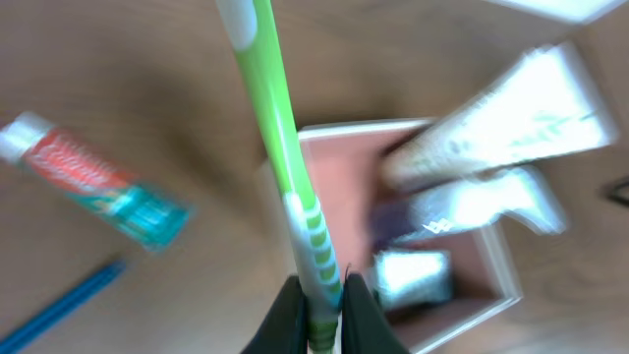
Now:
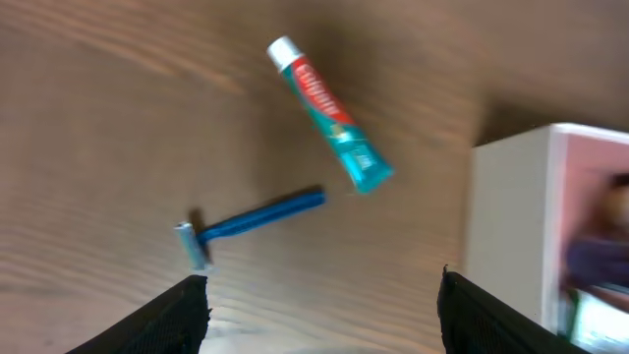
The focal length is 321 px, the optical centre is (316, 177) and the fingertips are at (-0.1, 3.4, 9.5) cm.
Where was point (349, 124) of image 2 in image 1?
[125, 184]
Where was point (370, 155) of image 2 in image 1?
[157, 210]
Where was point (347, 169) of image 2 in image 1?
[130, 236]
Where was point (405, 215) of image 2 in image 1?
[217, 250]
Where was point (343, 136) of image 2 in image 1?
[116, 204]
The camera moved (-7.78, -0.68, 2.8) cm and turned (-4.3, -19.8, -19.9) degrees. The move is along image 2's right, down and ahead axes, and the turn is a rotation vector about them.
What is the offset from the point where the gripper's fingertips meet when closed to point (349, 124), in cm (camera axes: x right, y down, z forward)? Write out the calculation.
In image 1: (125, 184)
Lens distortion: small
Without the rotation = (125, 184) rotated by (4.3, 19.8, 19.9) degrees = (263, 121)
Parallax in x = 263 - 349 = -86 px
Pixels from centre = 263 - 316 = -53 px
Depth = (focal length · move right - pixels from centre · move ahead) / parallax = (321 · (-7.78) - (-53) · 2.8) / (-86) = (-2497.38 - (-148.4)) / (-86) = -2348.98 / (-86) = 27.3 cm
Right of the camera = (x - centre x) · depth / focal length = (349 - 316) · 27.3 / 321 = 2.8 cm
Down from the camera = (y - centre y) · depth / focal length = (124 - 177) · 27.3 / 321 = -4.5 cm
Offset = (right, down, depth) - fingertips = (2.8, -4.5, 27.3) - (-0.1, 3.4, 9.5) = (2.9, -7.9, 17.8) cm
Would closing now pinch that exact spot? no
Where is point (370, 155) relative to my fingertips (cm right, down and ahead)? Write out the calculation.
In image 1: (157, 210)
Lens distortion: small
Without the rotation = (157, 210) rotated by (4.3, 19.8, 19.9) degrees = (280, 152)
Parallax in x = 280 - 370 = -90 px
Pixels from centre = 280 - 316 = -36 px
Depth = (focal length · move right - pixels from centre · move ahead) / parallax = (321 · (-7.78) - (-36) · 2.8) / (-90) = (-2497.38 - (-100.8)) / (-90) = -2396.58 / (-90) = 26.6 cm
Right of the camera = (x - centre x) · depth / focal length = (370 - 316) · 26.6 / 321 = 4.5 cm
Down from the camera = (y - centre y) · depth / focal length = (155 - 177) · 26.6 / 321 = -1.8 cm
Offset = (right, down, depth) - fingertips = (4.5, -1.8, 26.6) - (-0.1, 3.4, 9.5) = (4.6, -5.2, 17.1) cm
Would closing now pinch that exact spot? no
